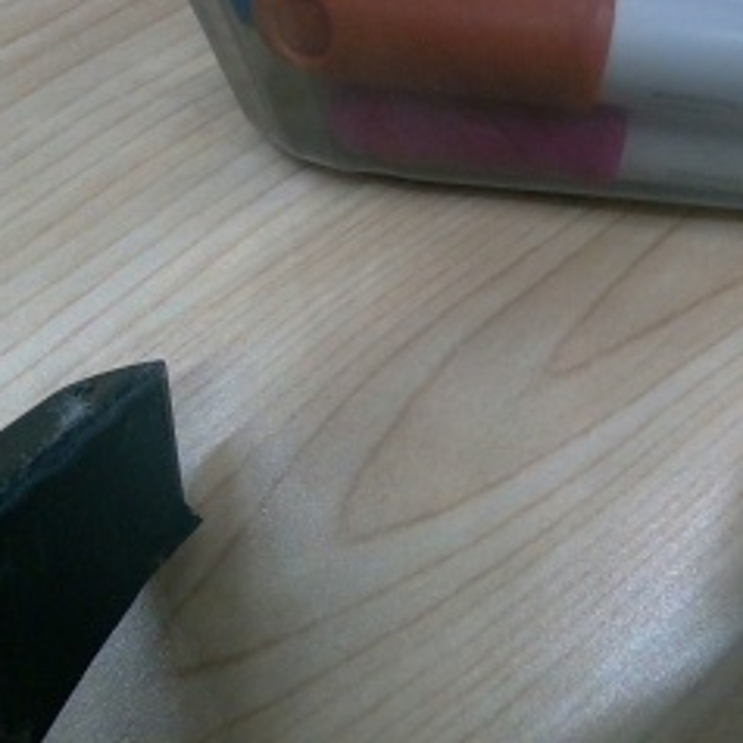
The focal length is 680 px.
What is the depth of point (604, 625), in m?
0.093
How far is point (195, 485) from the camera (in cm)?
10.0
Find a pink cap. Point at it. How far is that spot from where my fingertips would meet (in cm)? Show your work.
Where the fingertips would meet: pixel (504, 413), depth ≈ 11.4 cm
Pink cap: pixel (416, 132), depth ≈ 10.6 cm
Forward = object depth - fingertip depth = 10.6 - 11.4 = -0.8 cm
Right of the fingertips ≈ -1.4 cm
Down from the fingertips ≈ -4.5 cm
Straight-line distance = √(forward² + right² + down²) = √((-0.8)² + (-1.4)² + (-4.5)²) = 4.8 cm
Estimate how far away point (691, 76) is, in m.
0.092
